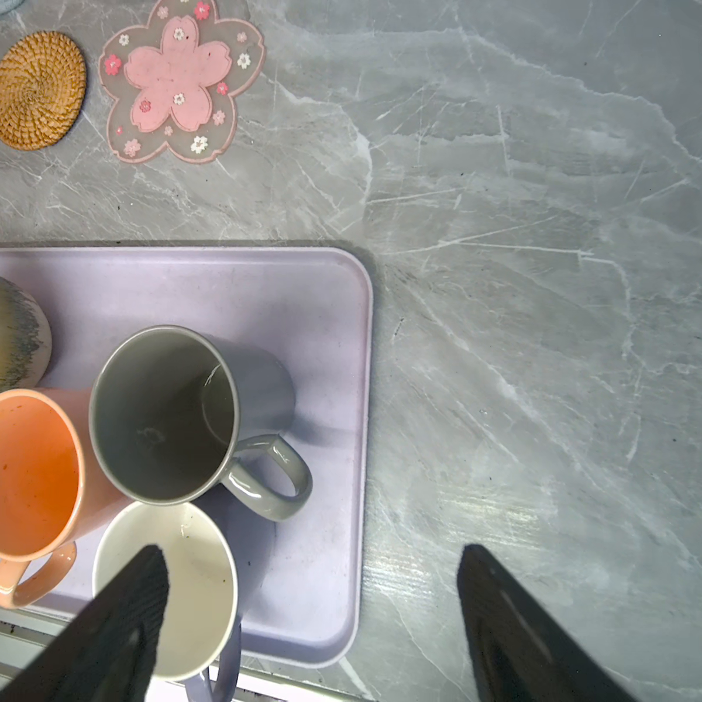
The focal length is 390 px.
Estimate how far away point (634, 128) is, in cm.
26.7
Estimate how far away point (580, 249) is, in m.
0.267
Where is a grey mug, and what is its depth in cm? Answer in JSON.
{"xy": [193, 398], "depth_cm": 29.2}
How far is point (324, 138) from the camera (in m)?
0.310
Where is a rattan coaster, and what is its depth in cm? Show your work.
Location: (38, 86)
Edges: (19, 149), (54, 31)
Size in the image = sqrt((54 - 19)^2 + (149 - 31)^2) = 123 px
Real size ≈ 10.8 cm
Depth = focal length * real size / size in the image = 390 * 10.8 / 123 = 34.2 cm
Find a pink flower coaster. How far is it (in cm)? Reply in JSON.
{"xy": [178, 64], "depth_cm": 34.0}
